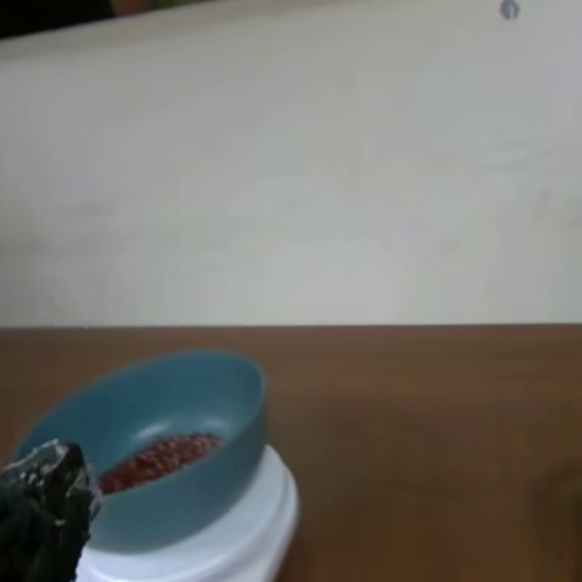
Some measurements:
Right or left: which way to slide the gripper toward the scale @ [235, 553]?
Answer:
Left.
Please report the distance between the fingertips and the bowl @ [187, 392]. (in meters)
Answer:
Around 0.402m.
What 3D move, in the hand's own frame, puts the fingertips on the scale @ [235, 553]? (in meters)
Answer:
0.082m left, 0.239m down, 0.175m forward.
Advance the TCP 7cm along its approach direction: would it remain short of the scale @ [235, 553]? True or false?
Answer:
True.
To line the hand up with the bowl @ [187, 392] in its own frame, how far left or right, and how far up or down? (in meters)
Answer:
0.146m left, 0.215m down.
